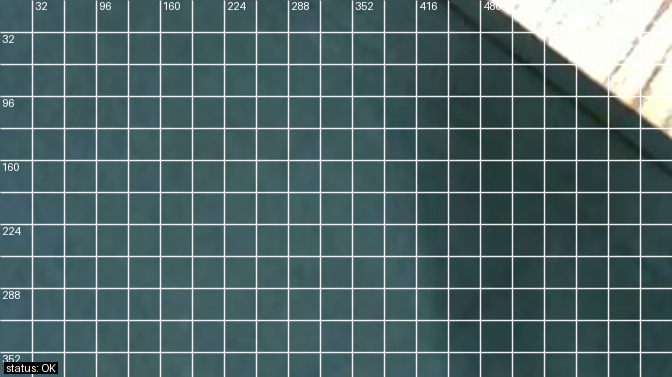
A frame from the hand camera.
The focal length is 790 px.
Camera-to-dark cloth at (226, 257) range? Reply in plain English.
Roughly 19.9 cm.

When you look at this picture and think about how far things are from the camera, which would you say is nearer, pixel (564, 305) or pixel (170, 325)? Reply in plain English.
Pixel (564, 305).

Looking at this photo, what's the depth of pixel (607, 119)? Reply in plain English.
Roughly 15.4 cm.

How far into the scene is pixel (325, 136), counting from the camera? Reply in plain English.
Maybe 18.0 cm.

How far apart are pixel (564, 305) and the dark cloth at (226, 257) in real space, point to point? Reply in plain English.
Around 8.4 cm.

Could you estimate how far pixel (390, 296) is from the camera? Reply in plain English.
Roughly 18.4 cm from the viewpoint.

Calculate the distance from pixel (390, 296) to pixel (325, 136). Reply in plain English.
4.0 cm or so.

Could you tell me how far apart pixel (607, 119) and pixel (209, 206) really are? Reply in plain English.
approx 9.7 cm

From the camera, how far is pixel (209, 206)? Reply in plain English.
About 19.7 cm.

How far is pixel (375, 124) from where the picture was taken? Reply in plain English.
Somewhere near 17.4 cm.

